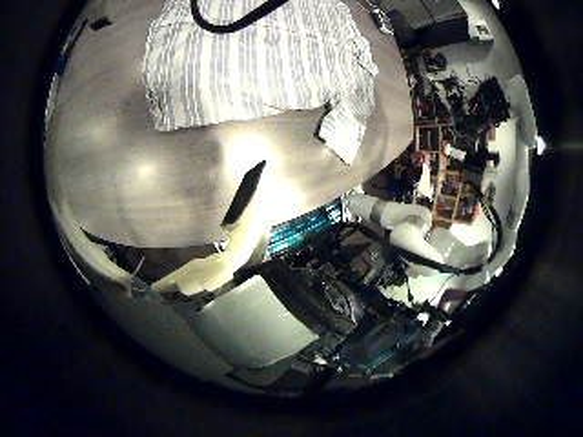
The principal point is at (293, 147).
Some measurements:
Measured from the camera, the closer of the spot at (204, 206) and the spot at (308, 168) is the spot at (204, 206).
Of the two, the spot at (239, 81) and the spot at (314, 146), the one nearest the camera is the spot at (239, 81).
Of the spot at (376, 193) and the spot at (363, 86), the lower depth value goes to the spot at (363, 86).
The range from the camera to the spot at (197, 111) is 21.4cm.
